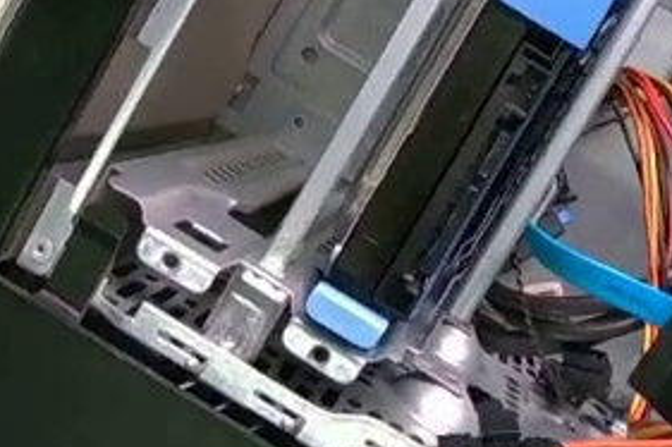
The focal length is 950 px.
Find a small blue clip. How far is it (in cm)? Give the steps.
Location: (345, 311)
Opposite edges: (307, 296), (381, 339)
Size in pixels = √((381 − 307)² + (339 − 296)²) = 86 px
Actual size ≈ 1.7 cm
Distance from the camera = focal length × actual size ÷ size in pixels = 950 × 1.7 ÷ 86 = 18.8 cm
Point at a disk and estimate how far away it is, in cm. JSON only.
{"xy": [441, 168], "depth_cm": 19.2}
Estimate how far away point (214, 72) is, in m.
0.30
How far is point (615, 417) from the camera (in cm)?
29.9
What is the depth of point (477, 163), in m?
0.19
